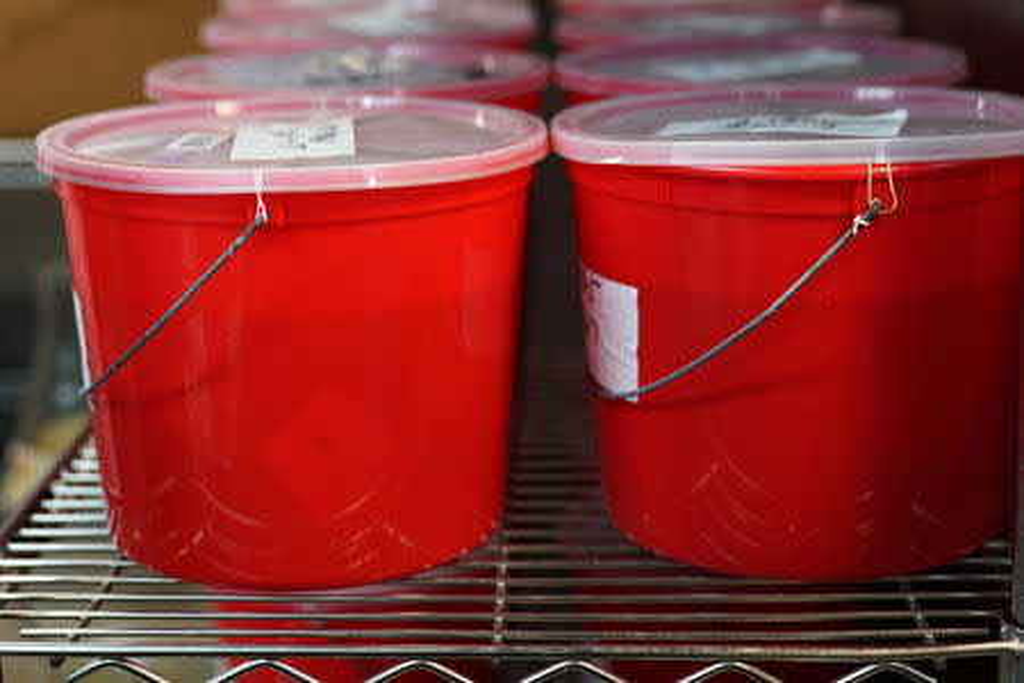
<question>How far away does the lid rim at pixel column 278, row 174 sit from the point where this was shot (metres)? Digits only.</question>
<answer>0.905</answer>
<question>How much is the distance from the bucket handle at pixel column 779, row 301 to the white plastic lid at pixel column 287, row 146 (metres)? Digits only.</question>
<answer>0.249</answer>
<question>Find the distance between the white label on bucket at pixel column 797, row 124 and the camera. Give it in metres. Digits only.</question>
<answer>1.007</answer>
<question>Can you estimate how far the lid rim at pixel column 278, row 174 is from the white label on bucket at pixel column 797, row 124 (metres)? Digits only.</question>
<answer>0.266</answer>
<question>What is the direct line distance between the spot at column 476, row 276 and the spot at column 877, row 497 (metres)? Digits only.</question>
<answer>0.216</answer>
